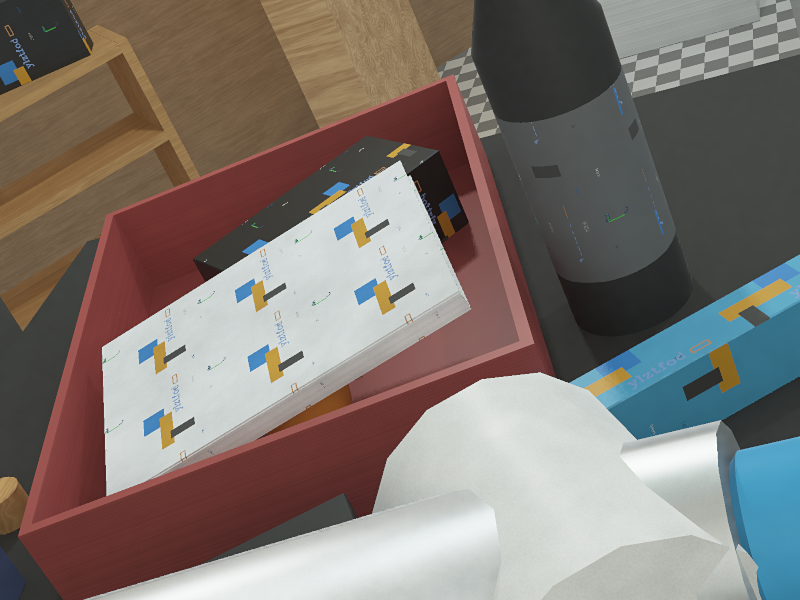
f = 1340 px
Straight-line distance, the book @ [277, 331] to the surface at [501, 199]: 27 centimeters.
The book @ [277, 331] lies at roughly 79 centimeters from the camera.
By my estimate, the surface at [11, 402] is 104 centimeters from the camera.
The range from the camera to the surface at [128, 563] is 74 centimeters.
The z-distance from the camera to the surface at [501, 199] is 100 centimeters.
The vector from the surface at [128, 563] to the surface at [356, 350] has a length of 17 centimeters.
